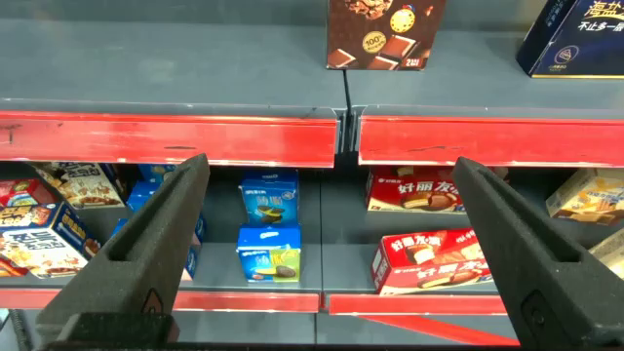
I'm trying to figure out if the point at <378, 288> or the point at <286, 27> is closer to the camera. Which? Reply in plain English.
Pretty sure it's the point at <286, 27>.
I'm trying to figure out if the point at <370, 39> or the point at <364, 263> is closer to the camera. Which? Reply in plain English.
Pretty sure it's the point at <370, 39>.
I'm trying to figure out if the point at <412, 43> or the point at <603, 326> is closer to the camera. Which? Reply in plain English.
Pretty sure it's the point at <603, 326>.
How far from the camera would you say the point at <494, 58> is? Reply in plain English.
30.7 cm, roughly.
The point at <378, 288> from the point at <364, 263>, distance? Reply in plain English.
About 6.0 cm, straight-line.
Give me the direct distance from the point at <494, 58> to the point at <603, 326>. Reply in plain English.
The distance is about 30.8 cm.
